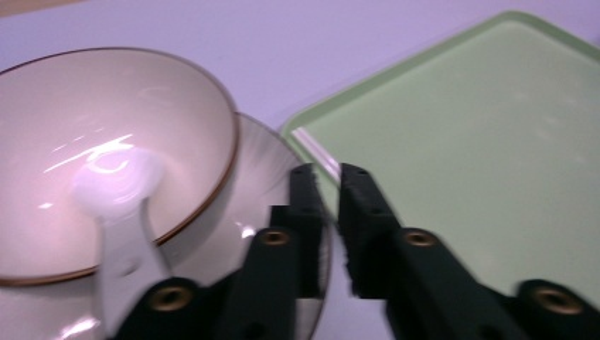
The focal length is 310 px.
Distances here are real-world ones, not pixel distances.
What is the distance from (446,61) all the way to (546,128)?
10.6 cm

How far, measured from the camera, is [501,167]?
0.748ft

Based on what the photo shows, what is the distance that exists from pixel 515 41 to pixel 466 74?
4.33 inches

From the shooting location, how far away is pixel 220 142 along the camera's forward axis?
14.3 centimetres

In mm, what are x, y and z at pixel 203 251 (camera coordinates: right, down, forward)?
(-51, 44, 163)

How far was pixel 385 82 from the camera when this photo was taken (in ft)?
0.876

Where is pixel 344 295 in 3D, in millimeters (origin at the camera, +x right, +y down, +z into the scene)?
(25, 68, 164)

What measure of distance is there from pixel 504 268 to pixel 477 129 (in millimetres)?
116

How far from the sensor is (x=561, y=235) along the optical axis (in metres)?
0.199

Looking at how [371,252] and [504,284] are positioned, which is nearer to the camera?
[371,252]

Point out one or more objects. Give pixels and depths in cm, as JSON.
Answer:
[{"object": "white spoon", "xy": [116, 206], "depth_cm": 16.7}, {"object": "bowl", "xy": [57, 122], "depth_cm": 14.8}]

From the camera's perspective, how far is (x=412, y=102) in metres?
0.258

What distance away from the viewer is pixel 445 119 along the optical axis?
0.826 ft

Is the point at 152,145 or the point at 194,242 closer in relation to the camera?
the point at 194,242

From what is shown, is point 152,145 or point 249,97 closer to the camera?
point 152,145

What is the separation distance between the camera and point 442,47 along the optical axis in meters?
0.304

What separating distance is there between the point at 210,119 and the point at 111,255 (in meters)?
0.079

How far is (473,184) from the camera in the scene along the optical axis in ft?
0.708
